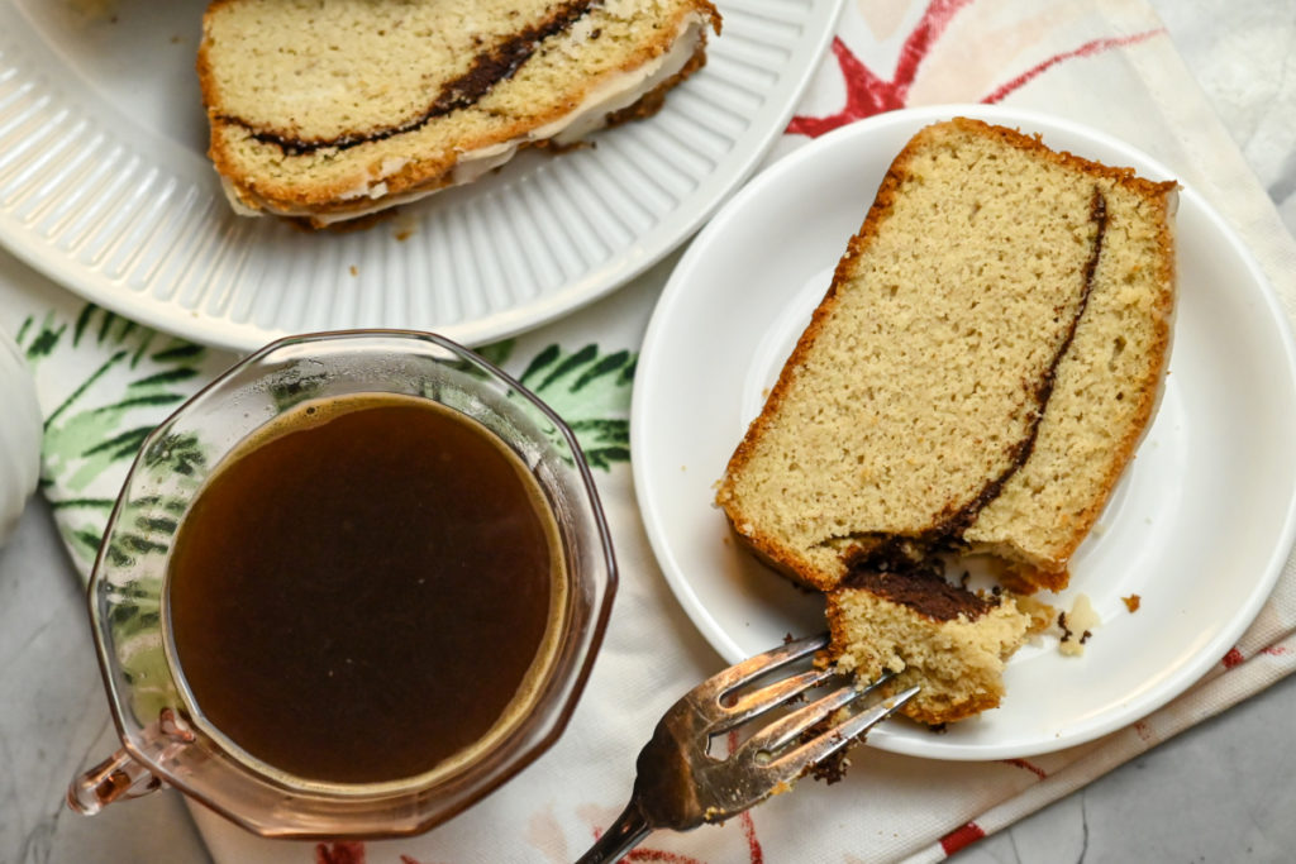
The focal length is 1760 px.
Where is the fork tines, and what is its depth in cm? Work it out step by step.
Pixel: (804, 720)
Edge pixels: (695, 707), (915, 695)
Apparent size = √((915 − 695)² + (707 − 695)²) = 220 px
Real size ≈ 4.3 cm
Depth = focal length × real size ÷ apparent size = 1760 × 4.3 ÷ 220 = 34.4 cm
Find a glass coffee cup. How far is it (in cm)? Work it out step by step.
Pixel: (158, 606)
Edge pixels: (85, 812), (539, 400)
Apparent size = √((539 − 85)² + (812 − 400)²) = 613 px
Real size ≈ 11.4 cm
Depth = focal length × real size ÷ apparent size = 1760 × 11.4 ÷ 613 = 32.7 cm
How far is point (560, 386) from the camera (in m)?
0.371
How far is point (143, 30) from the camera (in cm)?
37.5
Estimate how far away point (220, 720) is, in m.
0.324
